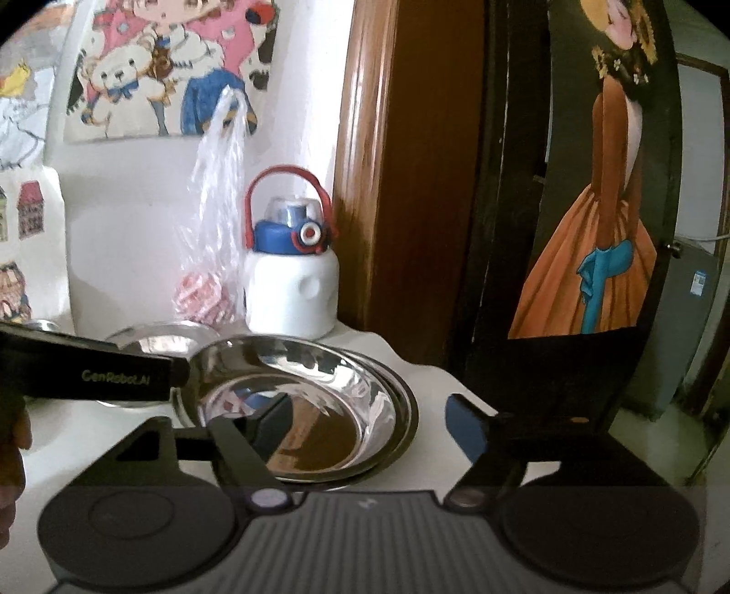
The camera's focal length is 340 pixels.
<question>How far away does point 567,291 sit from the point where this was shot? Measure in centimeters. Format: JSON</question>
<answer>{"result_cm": 65.2}</answer>
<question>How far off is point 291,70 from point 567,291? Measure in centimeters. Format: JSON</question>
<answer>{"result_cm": 68.0}</answer>
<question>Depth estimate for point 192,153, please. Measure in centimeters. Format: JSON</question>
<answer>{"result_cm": 33.6}</answer>
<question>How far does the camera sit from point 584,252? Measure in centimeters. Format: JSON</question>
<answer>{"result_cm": 62.6}</answer>
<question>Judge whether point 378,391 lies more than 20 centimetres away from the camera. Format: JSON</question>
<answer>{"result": true}</answer>
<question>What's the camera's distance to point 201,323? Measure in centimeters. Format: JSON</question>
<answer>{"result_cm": 35.3}</answer>
